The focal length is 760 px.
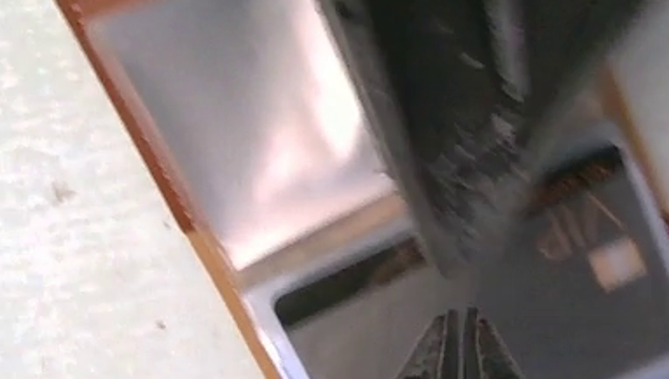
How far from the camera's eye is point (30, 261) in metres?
0.181

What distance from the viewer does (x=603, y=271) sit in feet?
0.537

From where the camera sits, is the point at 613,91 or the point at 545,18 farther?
the point at 613,91

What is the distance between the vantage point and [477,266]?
0.164 metres

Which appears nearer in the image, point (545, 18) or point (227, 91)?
point (545, 18)

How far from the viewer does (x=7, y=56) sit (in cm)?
17.4

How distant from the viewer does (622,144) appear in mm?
163

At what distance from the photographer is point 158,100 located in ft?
0.571

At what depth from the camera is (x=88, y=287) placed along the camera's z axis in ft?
0.596

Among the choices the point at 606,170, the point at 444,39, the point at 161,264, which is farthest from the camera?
the point at 161,264

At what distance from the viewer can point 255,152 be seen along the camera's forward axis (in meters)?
0.176

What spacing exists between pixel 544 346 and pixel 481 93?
74 millimetres

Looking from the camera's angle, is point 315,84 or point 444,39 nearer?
point 444,39

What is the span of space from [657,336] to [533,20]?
0.093 metres

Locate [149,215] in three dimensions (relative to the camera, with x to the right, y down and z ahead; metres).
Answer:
(-0.040, 0.006, 0.178)

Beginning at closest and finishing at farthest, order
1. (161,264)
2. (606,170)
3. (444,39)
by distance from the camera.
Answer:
1. (444,39)
2. (606,170)
3. (161,264)

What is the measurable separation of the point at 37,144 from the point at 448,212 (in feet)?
0.311

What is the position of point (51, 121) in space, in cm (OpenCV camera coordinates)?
(-5.9, -1.4, 17.6)

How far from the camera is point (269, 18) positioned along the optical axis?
171 millimetres

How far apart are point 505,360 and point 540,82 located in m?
0.045

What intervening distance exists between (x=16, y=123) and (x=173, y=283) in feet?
0.155

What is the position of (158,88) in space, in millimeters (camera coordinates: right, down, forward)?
(-37, -21, 173)
